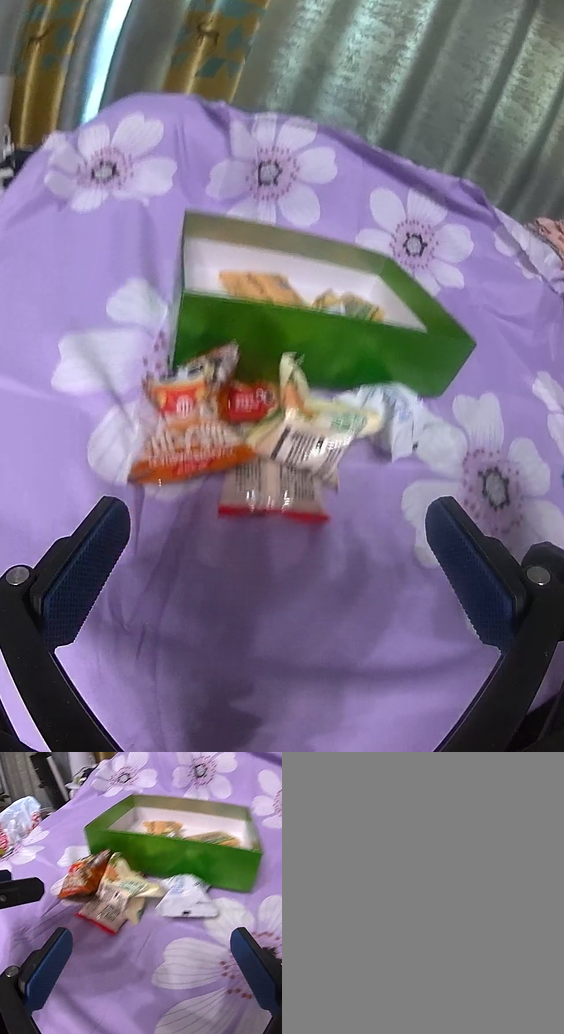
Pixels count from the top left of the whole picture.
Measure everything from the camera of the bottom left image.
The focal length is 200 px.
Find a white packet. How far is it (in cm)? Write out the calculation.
Location: (186, 902)
Opposite edges: (186, 916), (187, 874)
Size in pixels = √((187 − 186)² + (916 − 874)²) = 42 px
True size ≈ 5.4 cm
Distance = focal length × true size / size in pixels = 200 × 5.4 / 42 = 25.7 cm
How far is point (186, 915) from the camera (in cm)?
23.5
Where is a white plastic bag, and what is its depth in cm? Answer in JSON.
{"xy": [16, 820], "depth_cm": 69.2}
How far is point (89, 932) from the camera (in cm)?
24.4
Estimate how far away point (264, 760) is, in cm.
45.6
